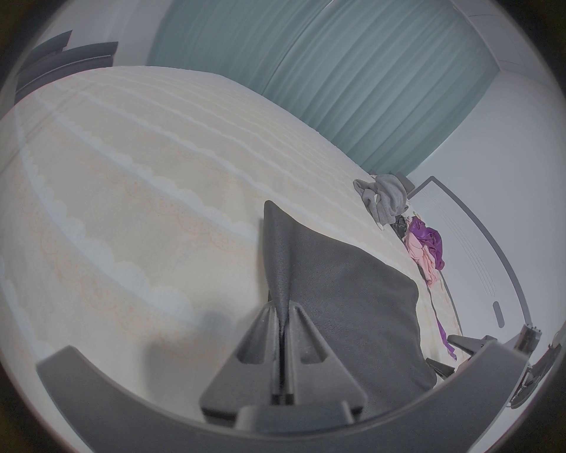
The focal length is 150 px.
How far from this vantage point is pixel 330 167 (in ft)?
1.483

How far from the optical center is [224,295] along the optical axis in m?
0.092

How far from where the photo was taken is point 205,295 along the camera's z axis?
0.276 ft

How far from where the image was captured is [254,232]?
0.138m

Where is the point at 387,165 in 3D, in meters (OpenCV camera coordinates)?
(1.120, -0.650, 1.369)

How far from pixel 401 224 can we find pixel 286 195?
538 mm

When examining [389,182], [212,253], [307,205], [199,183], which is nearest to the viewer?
[212,253]

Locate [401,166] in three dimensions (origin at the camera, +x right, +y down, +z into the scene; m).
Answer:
(1.282, -0.652, 1.331)

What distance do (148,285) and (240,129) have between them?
0.303 metres

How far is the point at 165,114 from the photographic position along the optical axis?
168mm

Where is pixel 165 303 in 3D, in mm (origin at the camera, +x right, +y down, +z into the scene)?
(-66, 43, 68)

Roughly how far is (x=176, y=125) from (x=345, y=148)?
154.1 centimetres

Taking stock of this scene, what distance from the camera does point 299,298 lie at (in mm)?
112

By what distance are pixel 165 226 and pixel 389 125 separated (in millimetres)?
1763

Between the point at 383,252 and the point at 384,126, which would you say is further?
the point at 384,126

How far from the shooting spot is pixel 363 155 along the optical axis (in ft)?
4.456

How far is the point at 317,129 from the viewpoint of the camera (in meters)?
1.272

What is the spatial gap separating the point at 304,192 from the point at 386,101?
1.564m

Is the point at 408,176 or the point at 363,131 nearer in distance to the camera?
the point at 363,131

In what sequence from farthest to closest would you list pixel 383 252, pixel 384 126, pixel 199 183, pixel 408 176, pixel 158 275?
pixel 408 176 → pixel 384 126 → pixel 383 252 → pixel 199 183 → pixel 158 275

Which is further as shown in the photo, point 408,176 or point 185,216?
point 408,176

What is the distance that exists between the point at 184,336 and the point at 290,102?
160.8 cm

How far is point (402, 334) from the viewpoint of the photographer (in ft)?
0.466
